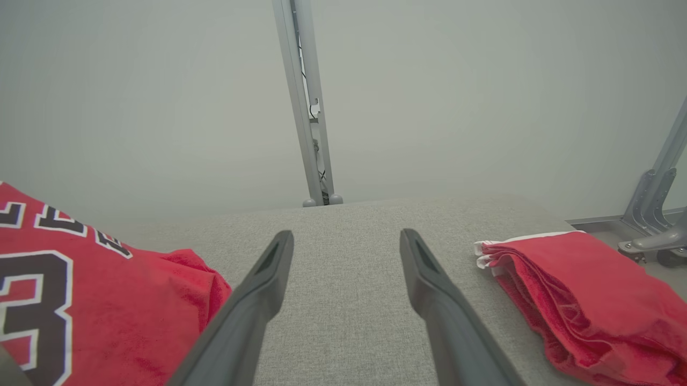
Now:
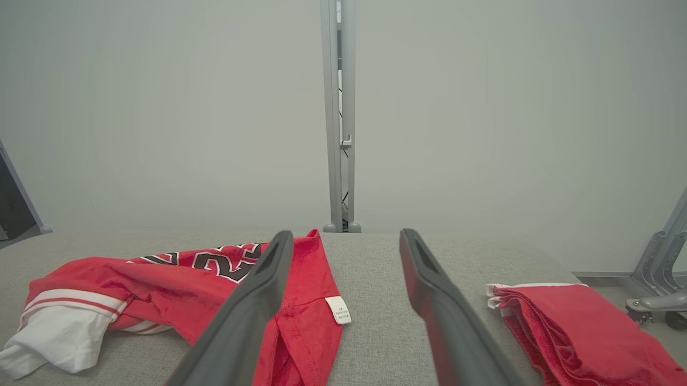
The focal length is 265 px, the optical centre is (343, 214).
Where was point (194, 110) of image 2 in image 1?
[140, 88]
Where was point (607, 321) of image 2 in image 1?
[611, 268]
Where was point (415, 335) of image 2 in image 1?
[397, 309]
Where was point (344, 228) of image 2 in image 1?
[325, 201]
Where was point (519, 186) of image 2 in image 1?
[504, 137]
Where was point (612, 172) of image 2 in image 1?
[599, 112]
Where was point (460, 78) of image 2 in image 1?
[432, 20]
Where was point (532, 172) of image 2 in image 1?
[516, 120]
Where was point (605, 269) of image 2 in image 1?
[595, 215]
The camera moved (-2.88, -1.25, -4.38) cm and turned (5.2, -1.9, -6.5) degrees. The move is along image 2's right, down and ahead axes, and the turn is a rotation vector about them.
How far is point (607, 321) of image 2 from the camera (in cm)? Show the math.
Match in image 1: (611, 268)
Lens distortion: too large to triangulate
Estimated depth ≈ 25.9 cm
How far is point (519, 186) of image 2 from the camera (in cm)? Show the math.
Match in image 1: (504, 137)
Lens distortion: small
With the camera's turn undone = (504, 137) rotated by (-5.2, 1.9, 6.5) degrees = (519, 180)
Disparity in y = 180 − 186 = -6 px, too small to triangulate
Estimated depth ≈ 73.4 cm
